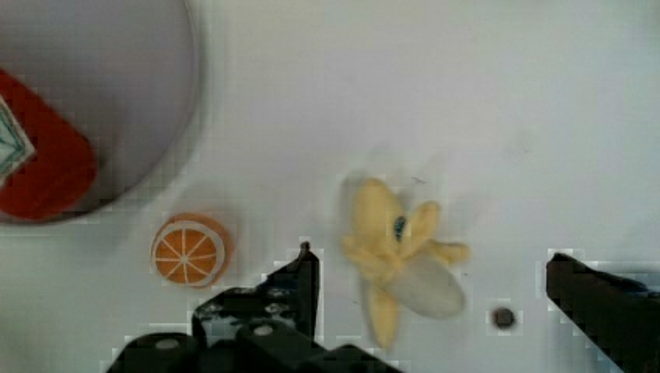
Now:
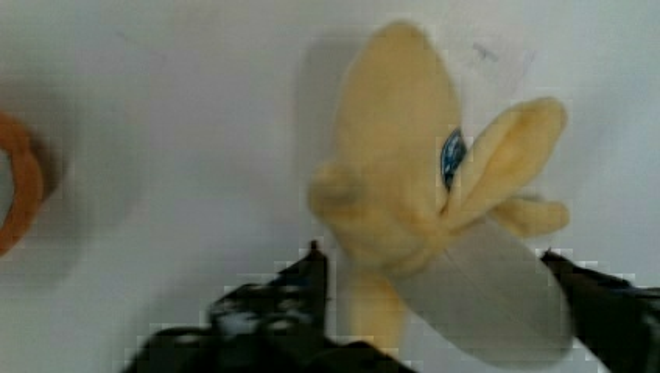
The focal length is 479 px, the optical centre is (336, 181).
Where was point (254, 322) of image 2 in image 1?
on the gripper
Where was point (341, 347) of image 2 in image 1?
on the gripper
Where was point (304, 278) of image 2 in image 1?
on the gripper
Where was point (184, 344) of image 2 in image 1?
on the gripper
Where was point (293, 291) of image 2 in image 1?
on the gripper
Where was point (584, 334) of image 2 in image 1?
on the gripper
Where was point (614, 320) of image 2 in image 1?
on the gripper
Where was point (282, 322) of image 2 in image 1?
on the gripper
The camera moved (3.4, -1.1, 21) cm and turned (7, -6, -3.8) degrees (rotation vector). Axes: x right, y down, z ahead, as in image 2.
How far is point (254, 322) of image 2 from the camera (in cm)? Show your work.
In image 1: it moves with the camera, so can't triangulate
Depth ~ 11.0 cm
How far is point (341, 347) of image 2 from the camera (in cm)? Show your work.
In image 1: it moves with the camera, so can't triangulate
Depth ~ 8.8 cm
